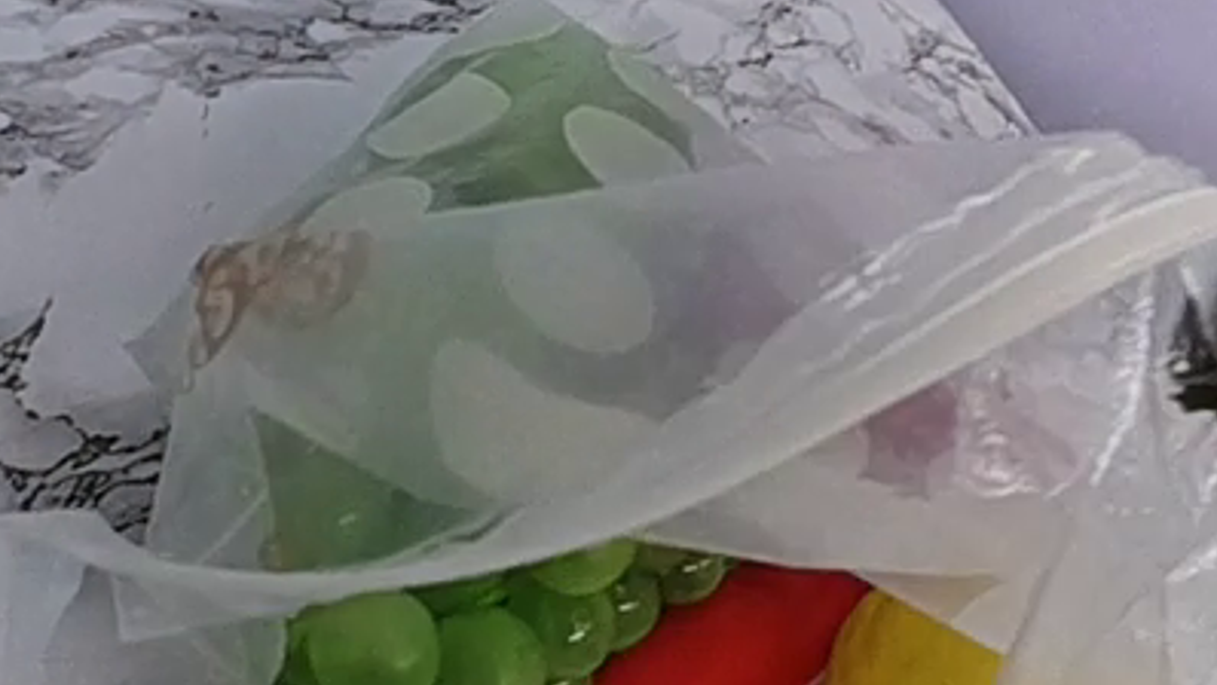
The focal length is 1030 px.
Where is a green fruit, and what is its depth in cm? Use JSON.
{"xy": [493, 662], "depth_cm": 14.8}
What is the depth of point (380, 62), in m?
0.290
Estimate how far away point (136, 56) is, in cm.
23.9
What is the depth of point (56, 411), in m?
0.187
